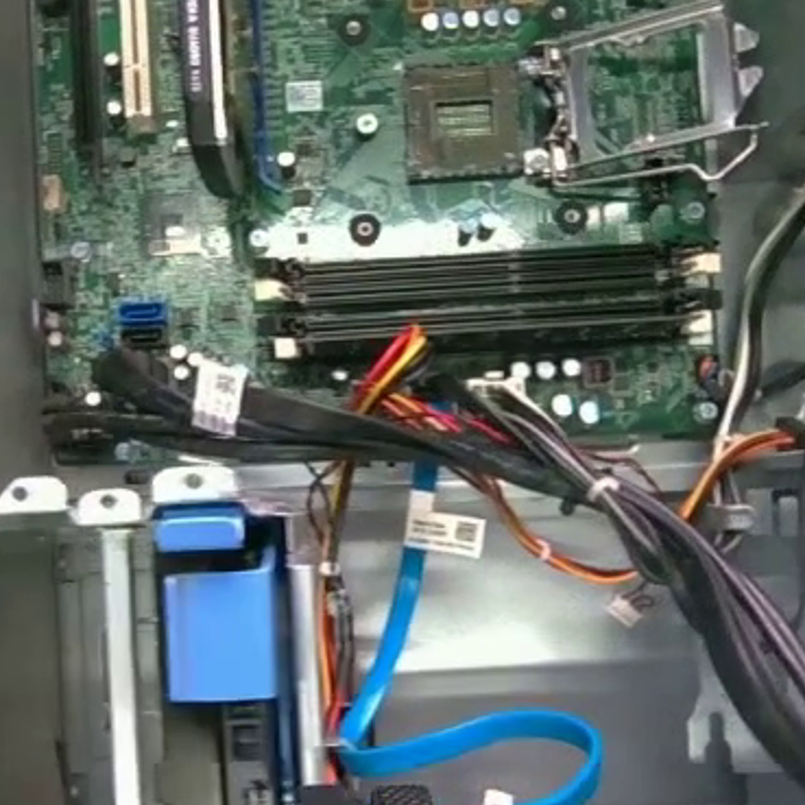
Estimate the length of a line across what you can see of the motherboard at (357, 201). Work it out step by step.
True span ≈ 24.3 cm
Edge pixels: (40, 201), (710, 201)
Span in pixels = 710 - 40 = 670 px
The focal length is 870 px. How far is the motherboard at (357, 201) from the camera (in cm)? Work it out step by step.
Distance from the camera = focal length × true span / span in pixels = 870 × 24.3 / 670 = 31.6 cm
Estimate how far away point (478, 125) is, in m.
0.312
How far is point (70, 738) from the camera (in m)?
0.329
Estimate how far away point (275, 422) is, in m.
0.242
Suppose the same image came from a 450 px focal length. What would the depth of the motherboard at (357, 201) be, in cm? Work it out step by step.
Distance from the camera = focal length × true span / span in pixels = 450 × 24.3 / 670 = 16.3 cm
